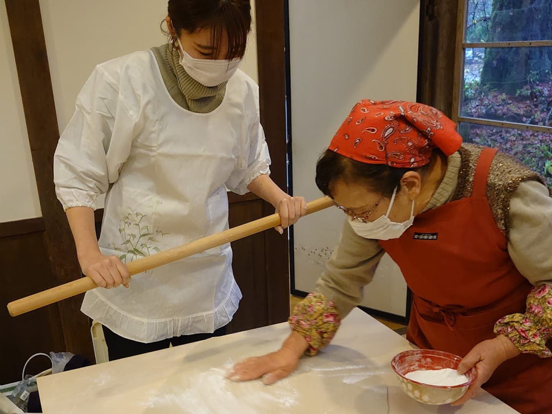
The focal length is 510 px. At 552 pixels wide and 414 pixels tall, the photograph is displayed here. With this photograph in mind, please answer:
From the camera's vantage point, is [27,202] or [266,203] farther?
[266,203]

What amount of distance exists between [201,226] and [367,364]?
1.69ft

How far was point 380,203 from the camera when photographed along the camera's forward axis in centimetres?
95

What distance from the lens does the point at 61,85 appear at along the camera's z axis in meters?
1.79

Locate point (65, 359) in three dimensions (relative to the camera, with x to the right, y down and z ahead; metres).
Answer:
(-0.77, 0.56, 1.84)

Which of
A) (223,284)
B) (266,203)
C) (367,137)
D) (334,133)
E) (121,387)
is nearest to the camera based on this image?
(367,137)

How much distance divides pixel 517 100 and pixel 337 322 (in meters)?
1.45

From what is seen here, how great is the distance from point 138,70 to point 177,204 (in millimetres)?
325

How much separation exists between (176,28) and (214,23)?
0.10 m

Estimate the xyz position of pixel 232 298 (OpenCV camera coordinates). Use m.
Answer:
(-0.12, 0.26, 1.42)

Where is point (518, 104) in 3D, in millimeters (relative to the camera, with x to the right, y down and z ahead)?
(999, -422, 2093)

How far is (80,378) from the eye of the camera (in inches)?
43.0

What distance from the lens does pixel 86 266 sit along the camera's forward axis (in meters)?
1.06

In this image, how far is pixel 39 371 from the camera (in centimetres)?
197

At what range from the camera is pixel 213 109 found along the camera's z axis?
1238 millimetres

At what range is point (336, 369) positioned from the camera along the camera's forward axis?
110 cm

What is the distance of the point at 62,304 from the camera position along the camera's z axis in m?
1.93

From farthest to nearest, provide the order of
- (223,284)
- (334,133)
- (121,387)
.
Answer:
(334,133)
(223,284)
(121,387)

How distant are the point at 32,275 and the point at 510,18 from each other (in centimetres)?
212

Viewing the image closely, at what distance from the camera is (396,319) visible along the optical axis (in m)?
2.85

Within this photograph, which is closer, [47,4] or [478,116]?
[47,4]

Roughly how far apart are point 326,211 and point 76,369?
201 centimetres

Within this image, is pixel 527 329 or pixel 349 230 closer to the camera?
pixel 527 329
